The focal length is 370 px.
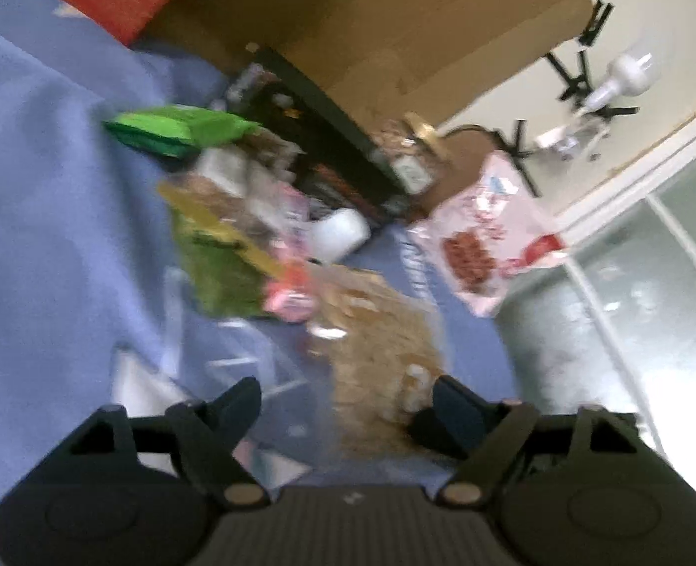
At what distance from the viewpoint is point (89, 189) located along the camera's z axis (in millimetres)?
145

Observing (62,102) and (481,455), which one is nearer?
(481,455)

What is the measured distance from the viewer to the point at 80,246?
0.13 m

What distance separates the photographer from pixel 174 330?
0.15m

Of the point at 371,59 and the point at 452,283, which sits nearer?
the point at 371,59

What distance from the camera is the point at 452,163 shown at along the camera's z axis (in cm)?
58.5

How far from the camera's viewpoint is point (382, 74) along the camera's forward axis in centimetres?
45.6

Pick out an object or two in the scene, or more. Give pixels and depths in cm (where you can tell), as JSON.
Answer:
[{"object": "black box", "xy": [329, 139], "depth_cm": 26.9}, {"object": "pink packet", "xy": [289, 293], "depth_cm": 21.0}, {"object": "blue sheet", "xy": [36, 234]}, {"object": "large cardboard box", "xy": [418, 20], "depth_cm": 39.3}]

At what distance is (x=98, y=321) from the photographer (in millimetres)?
121

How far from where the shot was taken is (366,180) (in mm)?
310

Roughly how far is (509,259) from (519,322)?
0.25 m

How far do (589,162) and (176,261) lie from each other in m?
0.83

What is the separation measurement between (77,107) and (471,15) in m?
0.48

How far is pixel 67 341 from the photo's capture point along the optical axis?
0.11 m

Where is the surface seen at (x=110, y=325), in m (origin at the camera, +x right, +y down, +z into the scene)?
(-0.095, 0.016, 0.125)

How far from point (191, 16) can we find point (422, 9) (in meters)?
0.29

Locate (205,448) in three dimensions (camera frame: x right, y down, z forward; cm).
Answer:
(-3.1, 3.6, 7.1)

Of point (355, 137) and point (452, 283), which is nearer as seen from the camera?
point (355, 137)
